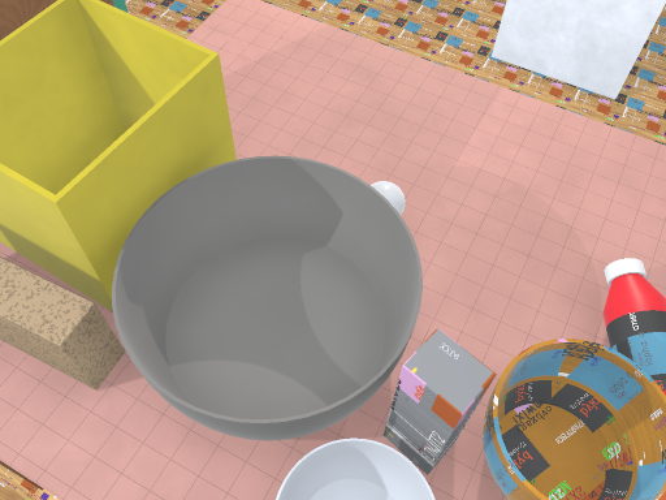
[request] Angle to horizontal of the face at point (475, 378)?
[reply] 0°
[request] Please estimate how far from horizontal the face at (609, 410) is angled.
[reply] 76°
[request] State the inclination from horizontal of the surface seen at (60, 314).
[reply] 0°
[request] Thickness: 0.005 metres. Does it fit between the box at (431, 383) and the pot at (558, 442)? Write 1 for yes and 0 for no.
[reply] 1
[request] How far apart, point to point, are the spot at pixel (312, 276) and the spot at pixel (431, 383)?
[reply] 0.206 metres
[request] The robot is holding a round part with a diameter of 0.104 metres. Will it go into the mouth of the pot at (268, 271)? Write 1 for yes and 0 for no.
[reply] 1
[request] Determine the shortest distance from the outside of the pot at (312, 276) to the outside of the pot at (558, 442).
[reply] 0.063 metres
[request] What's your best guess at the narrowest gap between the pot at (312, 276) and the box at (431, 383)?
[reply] 0.013 metres
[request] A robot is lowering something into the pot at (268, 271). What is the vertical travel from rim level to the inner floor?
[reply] 0.086 metres
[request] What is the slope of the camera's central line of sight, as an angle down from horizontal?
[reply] 57°
